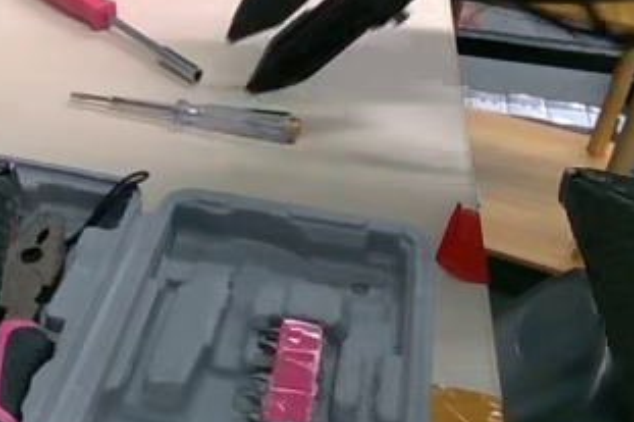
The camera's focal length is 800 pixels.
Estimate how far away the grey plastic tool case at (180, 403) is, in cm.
28.7
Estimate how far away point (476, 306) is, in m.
0.34
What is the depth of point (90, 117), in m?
0.44
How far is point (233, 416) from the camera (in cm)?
28.5
